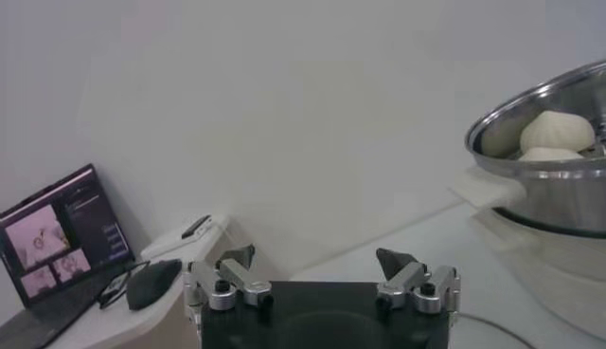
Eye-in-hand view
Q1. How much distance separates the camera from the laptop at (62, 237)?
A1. 74.8 cm

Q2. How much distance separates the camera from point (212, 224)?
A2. 68.8 cm

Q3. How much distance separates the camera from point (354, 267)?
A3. 65.5 cm

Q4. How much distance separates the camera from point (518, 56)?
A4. 58.3 cm

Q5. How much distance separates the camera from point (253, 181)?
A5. 70.3 cm

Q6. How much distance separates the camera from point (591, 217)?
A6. 25.7 cm

